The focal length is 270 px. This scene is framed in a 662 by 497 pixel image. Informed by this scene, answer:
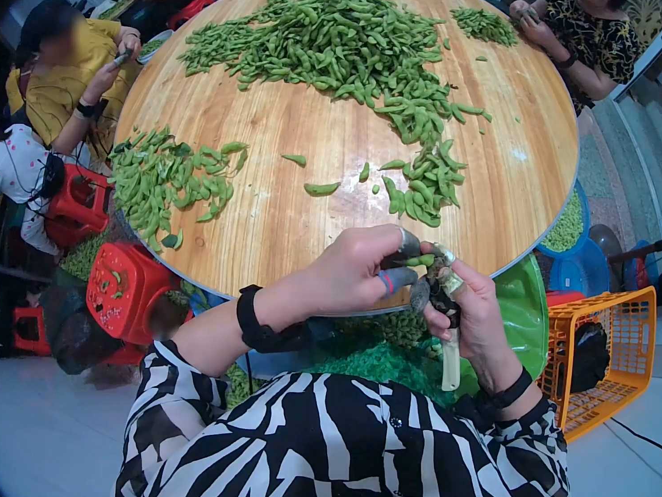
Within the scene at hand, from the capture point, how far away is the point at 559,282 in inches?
32.50

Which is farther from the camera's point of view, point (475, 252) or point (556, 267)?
point (556, 267)

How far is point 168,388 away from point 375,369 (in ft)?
0.824

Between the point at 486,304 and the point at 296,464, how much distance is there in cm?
22.8

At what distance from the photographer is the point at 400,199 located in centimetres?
37.2

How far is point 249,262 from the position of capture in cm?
37.6

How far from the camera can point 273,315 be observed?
0.838ft

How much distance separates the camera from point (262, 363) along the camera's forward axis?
414 mm

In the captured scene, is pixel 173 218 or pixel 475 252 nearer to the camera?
pixel 475 252

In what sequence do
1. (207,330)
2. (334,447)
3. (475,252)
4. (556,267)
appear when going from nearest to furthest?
(334,447)
(207,330)
(475,252)
(556,267)

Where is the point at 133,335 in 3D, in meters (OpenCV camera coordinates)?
(-0.680, 0.287, 0.720)

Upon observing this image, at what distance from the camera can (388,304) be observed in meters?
0.345

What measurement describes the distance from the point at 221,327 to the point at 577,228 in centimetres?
108.3

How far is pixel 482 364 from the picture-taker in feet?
0.838

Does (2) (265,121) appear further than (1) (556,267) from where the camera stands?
No

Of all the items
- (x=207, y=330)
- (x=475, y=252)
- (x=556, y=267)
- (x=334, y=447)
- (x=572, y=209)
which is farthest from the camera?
(x=556, y=267)

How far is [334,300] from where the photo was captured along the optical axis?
245 millimetres

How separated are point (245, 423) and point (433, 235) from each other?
32.4cm

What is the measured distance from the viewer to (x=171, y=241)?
38.5 cm

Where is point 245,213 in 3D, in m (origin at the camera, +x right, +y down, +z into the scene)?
(-0.127, -0.052, 0.393)

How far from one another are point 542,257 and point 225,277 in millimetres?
1210

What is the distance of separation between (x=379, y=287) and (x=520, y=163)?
0.357m

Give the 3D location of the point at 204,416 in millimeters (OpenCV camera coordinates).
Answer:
(-136, 174, 226)
